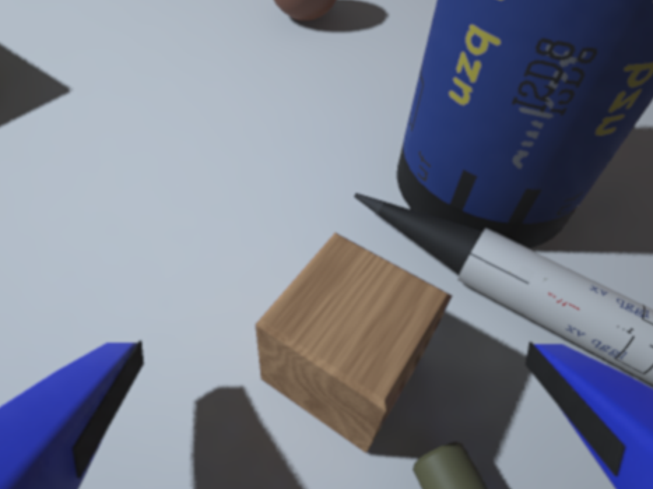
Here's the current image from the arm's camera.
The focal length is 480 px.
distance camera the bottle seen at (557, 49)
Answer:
It's about 4.4 inches away.
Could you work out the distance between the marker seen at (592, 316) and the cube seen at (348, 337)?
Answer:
Around 3.0 inches.
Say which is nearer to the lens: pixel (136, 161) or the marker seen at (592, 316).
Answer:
The marker seen at (592, 316), by the look of it.
